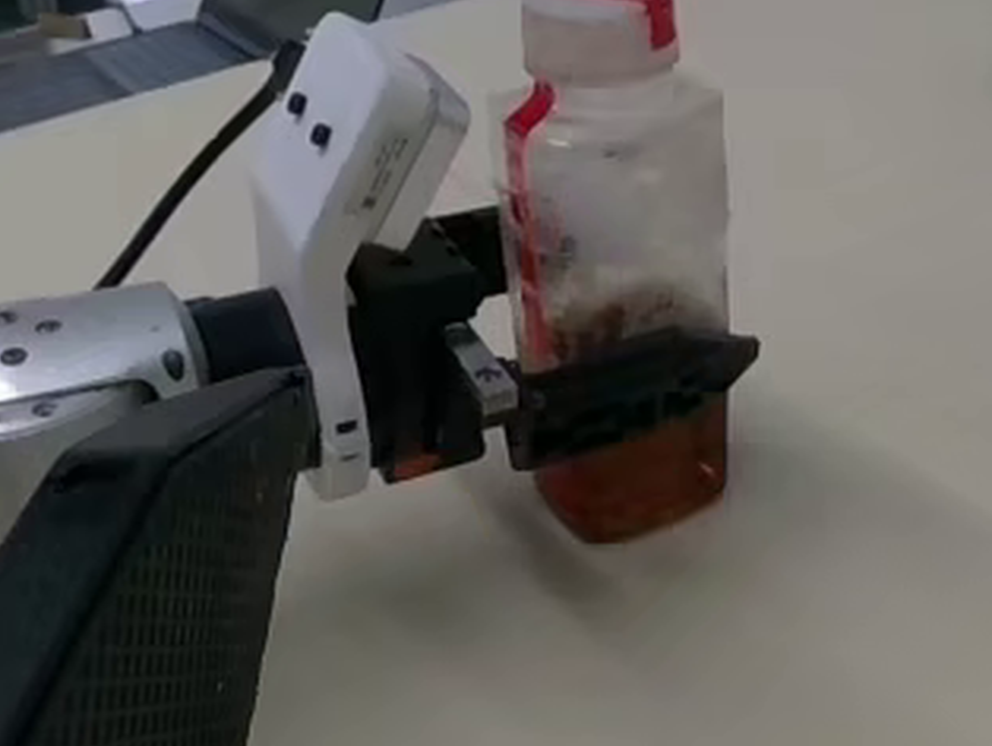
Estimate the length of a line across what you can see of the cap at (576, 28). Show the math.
Actual span ≈ 3.7 cm
Edges: (522, 28), (674, 28)
Span in the image = 674 - 522 = 152 px
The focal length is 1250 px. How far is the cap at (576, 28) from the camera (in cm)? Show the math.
Depth = focal length * actual span / span in the image = 1250 * 3.7 / 152 = 30.4 cm
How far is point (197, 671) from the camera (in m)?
0.076
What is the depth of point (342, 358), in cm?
30.0
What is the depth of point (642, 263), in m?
0.325
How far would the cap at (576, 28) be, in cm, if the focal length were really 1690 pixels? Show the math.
Depth = focal length * actual span / span in the image = 1690 * 3.7 / 152 = 41.1 cm
